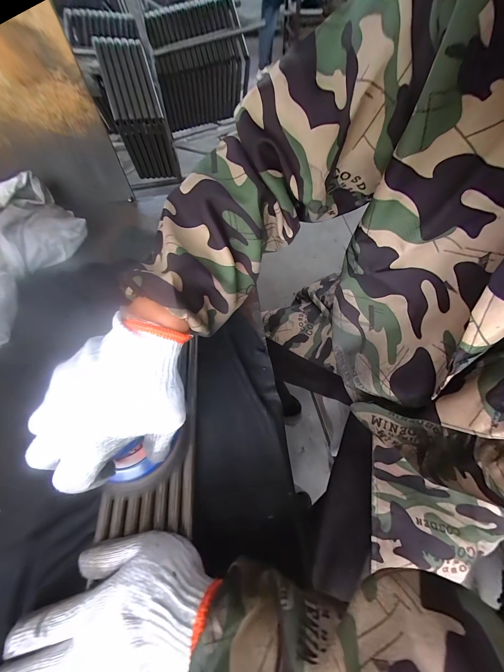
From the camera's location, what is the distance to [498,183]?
6.13 inches

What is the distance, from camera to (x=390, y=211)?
19.6 cm

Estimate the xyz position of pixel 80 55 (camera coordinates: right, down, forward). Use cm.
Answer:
(-71.3, -116.3, 104.8)

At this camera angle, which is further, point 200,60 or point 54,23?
point 200,60

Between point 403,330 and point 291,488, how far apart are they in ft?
0.668

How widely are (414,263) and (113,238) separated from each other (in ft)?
1.580

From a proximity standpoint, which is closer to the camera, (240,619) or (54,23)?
(240,619)

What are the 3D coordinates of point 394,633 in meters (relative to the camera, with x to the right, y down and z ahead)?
(0.082, 0.171, 0.146)

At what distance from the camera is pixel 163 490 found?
26.7 centimetres

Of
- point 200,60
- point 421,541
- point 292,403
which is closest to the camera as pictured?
point 421,541

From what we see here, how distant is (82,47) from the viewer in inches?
39.72

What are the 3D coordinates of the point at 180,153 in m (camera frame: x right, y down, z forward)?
(-0.419, -1.062, 1.472)

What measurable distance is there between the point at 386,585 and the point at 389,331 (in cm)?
20.6

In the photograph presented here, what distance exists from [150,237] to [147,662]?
1.767ft

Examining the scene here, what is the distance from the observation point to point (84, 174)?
485 mm

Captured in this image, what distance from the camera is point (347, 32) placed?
183 millimetres

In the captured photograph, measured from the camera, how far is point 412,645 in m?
0.137

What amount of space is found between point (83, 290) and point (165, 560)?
0.436 m

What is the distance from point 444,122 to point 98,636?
42.7 cm

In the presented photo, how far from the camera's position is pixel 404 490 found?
0.331m

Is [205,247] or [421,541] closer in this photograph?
[205,247]

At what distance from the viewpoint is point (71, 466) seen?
0.188 m

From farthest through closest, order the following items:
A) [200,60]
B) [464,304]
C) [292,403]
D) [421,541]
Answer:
[200,60] > [292,403] > [421,541] > [464,304]
